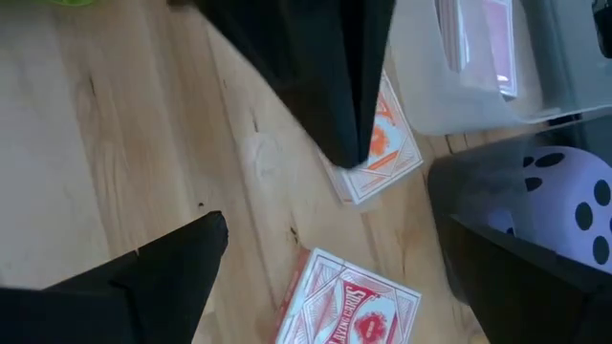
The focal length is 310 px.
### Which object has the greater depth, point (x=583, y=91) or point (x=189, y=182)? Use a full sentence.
Of the two, point (x=583, y=91) and point (x=189, y=182), the farther is point (x=583, y=91).

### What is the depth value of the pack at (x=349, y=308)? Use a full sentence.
The distance between the lens and the pack at (x=349, y=308) is 192 mm.

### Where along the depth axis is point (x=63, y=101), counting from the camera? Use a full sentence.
The camera depth at point (x=63, y=101) is 160 mm.

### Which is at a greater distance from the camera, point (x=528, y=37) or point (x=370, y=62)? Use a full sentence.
Seen from the camera, of point (x=528, y=37) and point (x=370, y=62) the further one is point (x=528, y=37).

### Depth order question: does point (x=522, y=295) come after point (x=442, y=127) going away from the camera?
no

